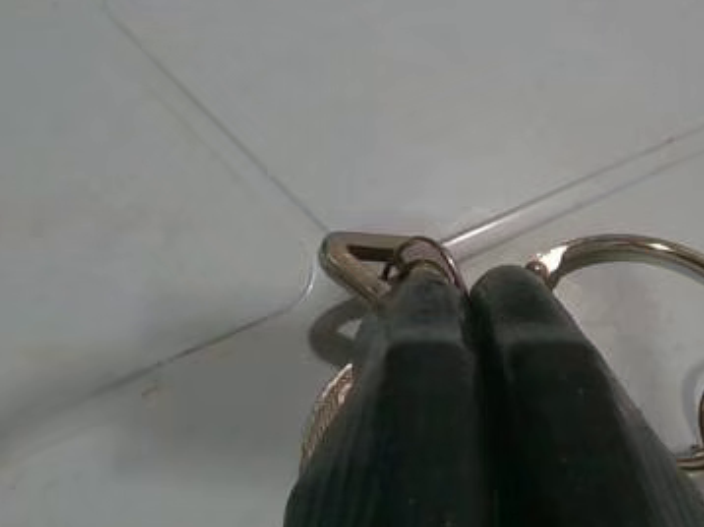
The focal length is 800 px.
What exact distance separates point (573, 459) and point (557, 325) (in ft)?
0.08

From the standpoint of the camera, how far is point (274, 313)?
12.9 cm

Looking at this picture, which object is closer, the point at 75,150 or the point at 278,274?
the point at 278,274

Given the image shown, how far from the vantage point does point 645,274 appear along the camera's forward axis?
131mm

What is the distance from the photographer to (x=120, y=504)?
11.0 cm

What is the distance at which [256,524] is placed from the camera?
10.6 centimetres

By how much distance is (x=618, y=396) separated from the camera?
2.80 inches

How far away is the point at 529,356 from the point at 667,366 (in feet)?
0.18

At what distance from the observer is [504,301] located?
0.09 m

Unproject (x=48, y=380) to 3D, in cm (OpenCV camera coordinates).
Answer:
(-4.6, 1.7, 12.3)

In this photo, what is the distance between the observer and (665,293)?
0.420 feet

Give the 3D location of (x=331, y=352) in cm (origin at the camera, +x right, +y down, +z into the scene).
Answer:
(-0.3, 1.4, 12.3)

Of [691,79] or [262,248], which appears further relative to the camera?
[691,79]

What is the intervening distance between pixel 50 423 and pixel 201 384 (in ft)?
0.07

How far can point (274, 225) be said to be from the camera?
5.59 inches

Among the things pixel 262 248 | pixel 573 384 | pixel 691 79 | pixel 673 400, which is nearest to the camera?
pixel 573 384

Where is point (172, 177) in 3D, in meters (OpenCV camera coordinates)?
(-0.034, -0.016, 0.152)

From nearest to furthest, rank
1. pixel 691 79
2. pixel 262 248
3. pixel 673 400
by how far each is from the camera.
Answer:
pixel 673 400, pixel 262 248, pixel 691 79

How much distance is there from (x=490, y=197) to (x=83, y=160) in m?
0.08

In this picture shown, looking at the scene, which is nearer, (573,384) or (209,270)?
(573,384)

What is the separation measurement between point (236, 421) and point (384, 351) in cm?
4.3

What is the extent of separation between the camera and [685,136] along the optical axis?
15.4 cm

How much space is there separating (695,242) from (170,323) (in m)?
0.09
